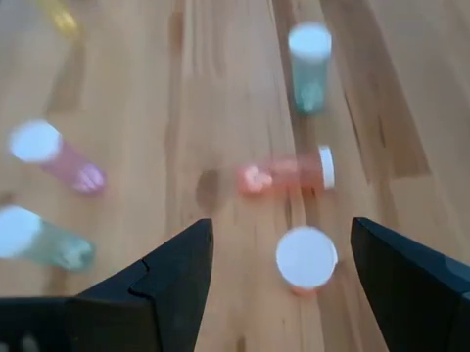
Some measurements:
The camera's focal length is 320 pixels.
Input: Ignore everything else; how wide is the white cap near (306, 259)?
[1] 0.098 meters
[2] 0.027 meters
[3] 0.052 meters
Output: 2
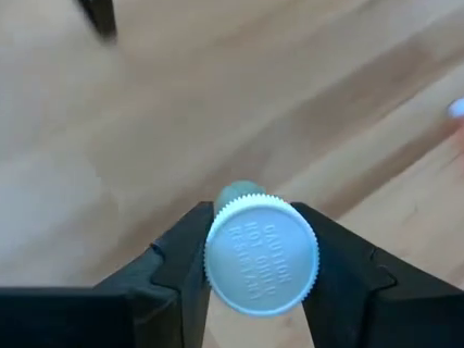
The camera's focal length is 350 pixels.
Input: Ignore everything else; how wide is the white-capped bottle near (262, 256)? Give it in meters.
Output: 0.026 meters.
